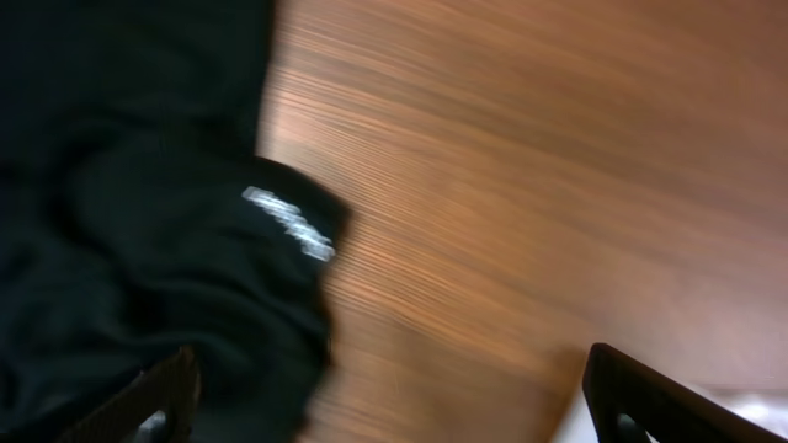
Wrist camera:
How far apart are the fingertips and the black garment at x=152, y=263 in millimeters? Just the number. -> 178
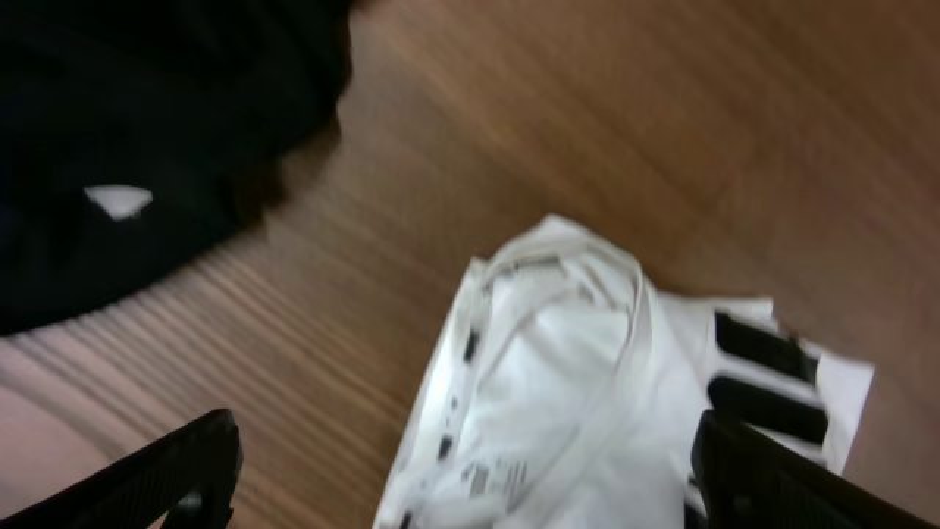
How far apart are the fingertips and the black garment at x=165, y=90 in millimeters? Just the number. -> 162
